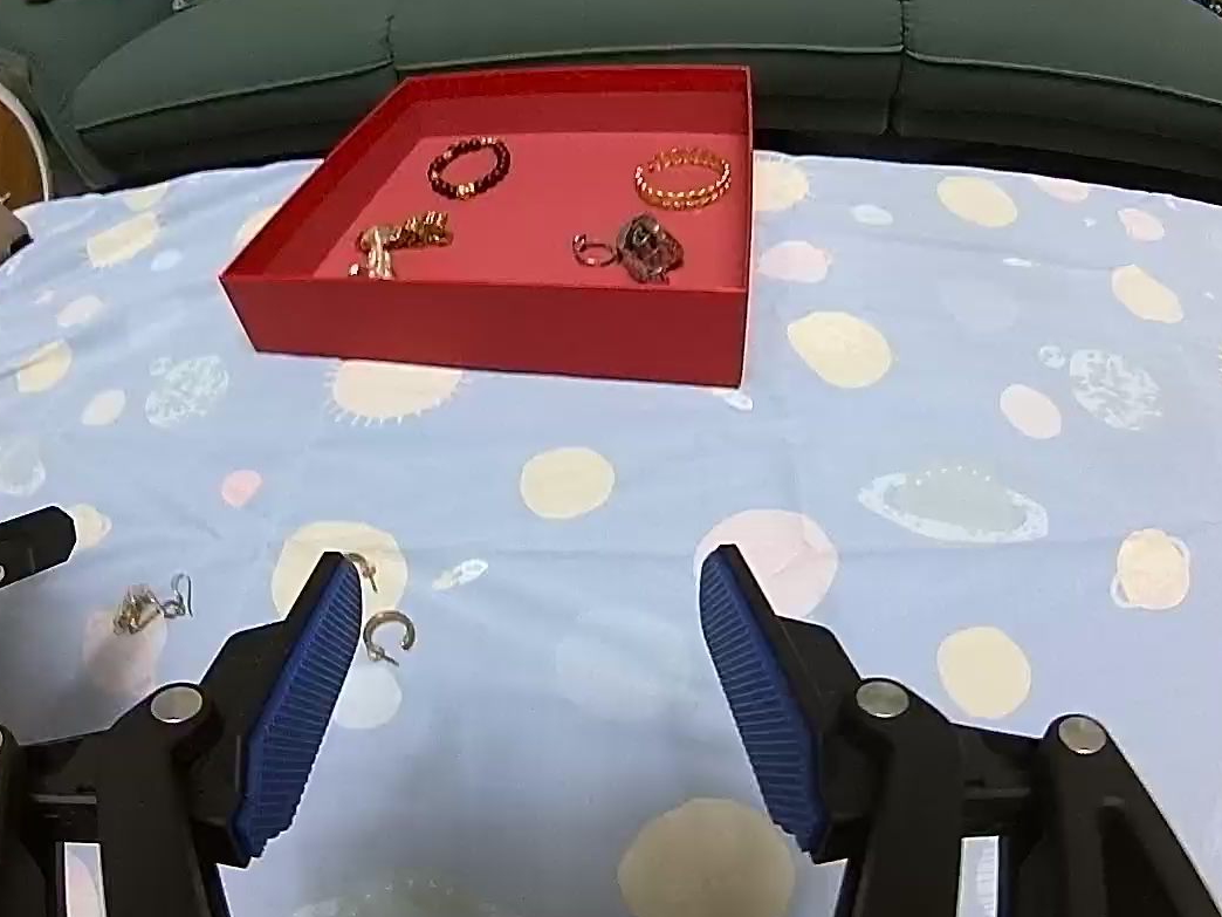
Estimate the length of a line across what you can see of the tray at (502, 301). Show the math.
Actual size ≈ 25.1 cm
Opposite edges: (291, 196), (750, 228)
Size in pixels = √((750 - 291)² + (228 - 196)²) = 460 px
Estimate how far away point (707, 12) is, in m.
0.81
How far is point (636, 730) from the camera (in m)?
0.19
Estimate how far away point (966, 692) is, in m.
0.17
